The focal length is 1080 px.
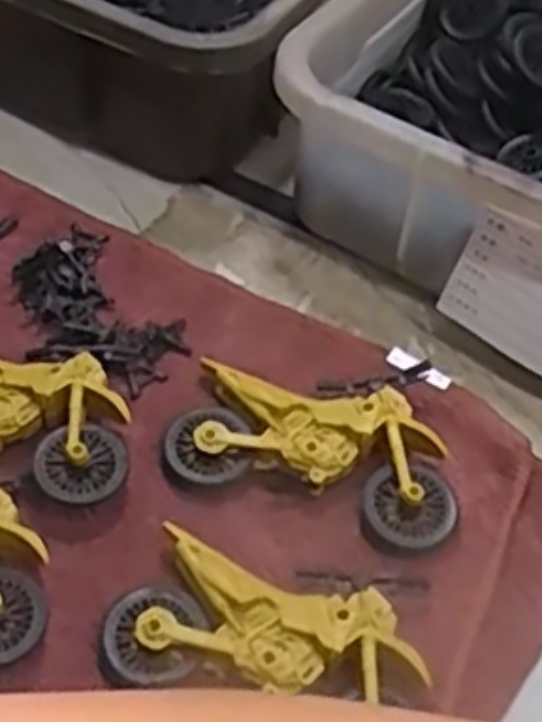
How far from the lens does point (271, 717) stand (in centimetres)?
27.9

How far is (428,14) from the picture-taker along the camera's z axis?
58.9 cm

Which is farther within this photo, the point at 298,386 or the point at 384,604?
the point at 298,386

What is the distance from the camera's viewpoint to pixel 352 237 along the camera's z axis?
0.532 meters

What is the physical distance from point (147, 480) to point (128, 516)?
0.018 meters

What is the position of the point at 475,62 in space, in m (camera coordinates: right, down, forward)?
(0.110, -0.160, 0.570)

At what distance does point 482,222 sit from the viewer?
0.468m

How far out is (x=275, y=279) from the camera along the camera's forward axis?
1.740 feet

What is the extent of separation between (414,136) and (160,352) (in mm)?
147

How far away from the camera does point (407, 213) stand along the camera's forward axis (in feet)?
1.600

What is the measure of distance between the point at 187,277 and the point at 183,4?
195 millimetres

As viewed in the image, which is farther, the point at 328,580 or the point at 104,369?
the point at 104,369

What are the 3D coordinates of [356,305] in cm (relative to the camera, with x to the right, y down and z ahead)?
(4.1, -2.7, 52.6)

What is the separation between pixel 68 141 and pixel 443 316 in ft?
0.750

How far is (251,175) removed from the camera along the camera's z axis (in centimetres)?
57.5

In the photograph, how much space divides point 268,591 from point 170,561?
42 millimetres

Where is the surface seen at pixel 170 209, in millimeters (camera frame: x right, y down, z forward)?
(-53, -79, 555)

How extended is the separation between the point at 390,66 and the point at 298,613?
31.1cm

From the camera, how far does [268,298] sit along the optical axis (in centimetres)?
52.3

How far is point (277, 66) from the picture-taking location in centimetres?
48.0
